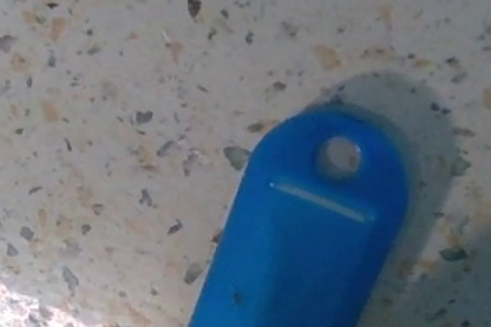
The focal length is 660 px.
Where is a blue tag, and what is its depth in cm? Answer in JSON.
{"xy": [297, 255], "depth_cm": 8.7}
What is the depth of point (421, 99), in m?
0.085
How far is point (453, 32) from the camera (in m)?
0.082
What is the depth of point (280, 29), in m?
0.087
